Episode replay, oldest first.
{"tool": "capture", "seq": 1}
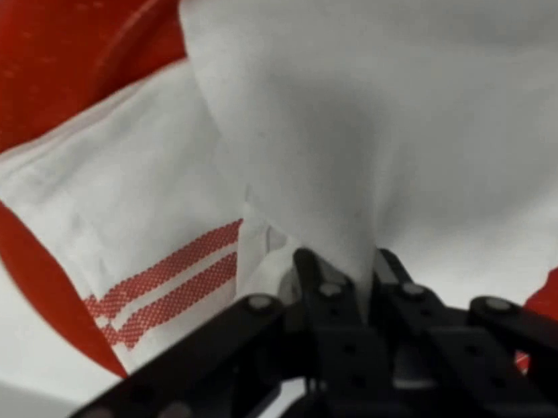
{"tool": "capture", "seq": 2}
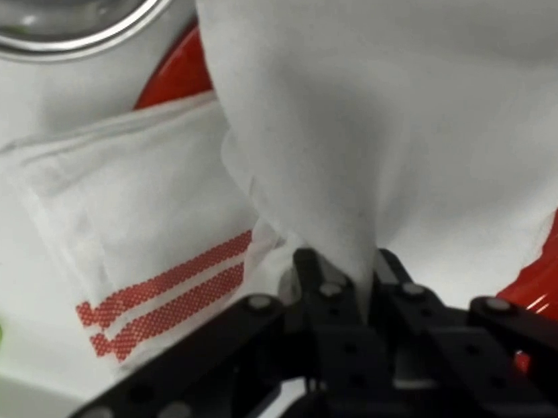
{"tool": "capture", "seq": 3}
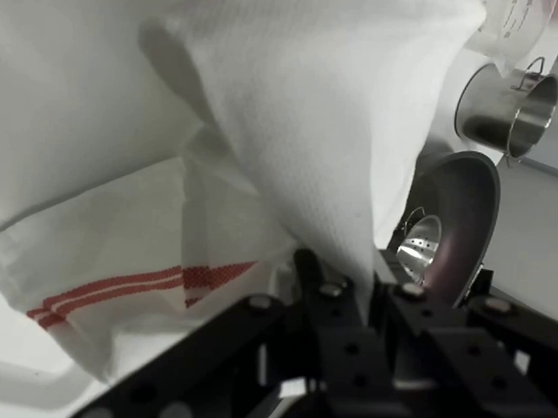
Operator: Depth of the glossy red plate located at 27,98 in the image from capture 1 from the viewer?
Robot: 0.152 metres.
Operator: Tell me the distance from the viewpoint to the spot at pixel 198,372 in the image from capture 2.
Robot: 0.096 metres.
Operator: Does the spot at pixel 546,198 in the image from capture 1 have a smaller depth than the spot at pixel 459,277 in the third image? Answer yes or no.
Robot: Yes.
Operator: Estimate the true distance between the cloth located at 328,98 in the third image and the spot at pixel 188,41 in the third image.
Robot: 0.046 metres.
